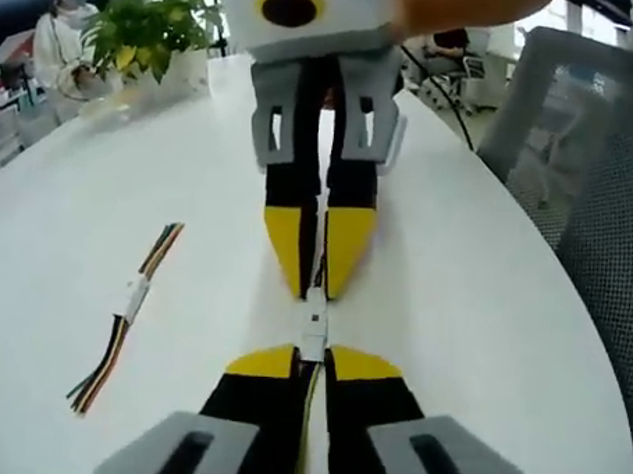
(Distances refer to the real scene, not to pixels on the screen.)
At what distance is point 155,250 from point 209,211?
0.190 ft

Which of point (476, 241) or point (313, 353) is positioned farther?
point (476, 241)

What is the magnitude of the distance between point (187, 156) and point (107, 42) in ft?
1.536

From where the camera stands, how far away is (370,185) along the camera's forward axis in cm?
13.2

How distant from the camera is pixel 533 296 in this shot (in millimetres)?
141

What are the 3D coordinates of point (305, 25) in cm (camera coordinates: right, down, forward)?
(-0.5, -9.0, 10.2)

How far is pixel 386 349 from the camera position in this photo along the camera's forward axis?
0.131m

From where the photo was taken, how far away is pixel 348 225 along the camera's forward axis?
136mm

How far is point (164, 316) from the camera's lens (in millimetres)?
149

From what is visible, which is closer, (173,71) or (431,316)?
(431,316)

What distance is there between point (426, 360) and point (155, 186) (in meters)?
0.283

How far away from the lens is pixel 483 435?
90 millimetres

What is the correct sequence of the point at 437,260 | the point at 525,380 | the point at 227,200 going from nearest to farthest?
the point at 525,380, the point at 437,260, the point at 227,200

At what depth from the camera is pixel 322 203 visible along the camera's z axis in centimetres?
22.4

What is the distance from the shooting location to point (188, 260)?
0.602 ft

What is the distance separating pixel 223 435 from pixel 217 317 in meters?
0.103

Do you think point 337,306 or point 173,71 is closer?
point 337,306

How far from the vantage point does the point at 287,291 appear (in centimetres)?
16.2

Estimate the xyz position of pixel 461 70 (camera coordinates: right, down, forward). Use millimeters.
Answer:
(1500, -1675, 2387)

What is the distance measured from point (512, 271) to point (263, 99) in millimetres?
184

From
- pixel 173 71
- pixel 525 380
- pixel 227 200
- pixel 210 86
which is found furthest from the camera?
pixel 210 86

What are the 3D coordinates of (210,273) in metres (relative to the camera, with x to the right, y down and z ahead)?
(-0.066, 0.023, 0.175)

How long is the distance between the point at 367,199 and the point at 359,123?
3.7 centimetres
